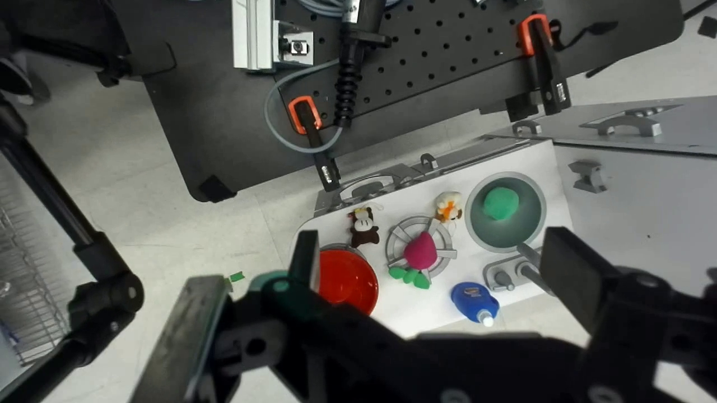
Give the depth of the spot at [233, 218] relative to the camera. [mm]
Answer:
Somewhere near 1271 millimetres.
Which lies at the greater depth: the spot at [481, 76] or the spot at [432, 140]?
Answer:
The spot at [432, 140] sits farther back.
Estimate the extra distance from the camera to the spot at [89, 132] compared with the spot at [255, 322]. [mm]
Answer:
1090 millimetres farther.
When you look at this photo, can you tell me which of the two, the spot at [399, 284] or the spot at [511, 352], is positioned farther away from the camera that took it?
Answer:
I'd go with the spot at [399, 284].
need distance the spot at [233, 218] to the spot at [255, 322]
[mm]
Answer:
It comes to 1215 millimetres.
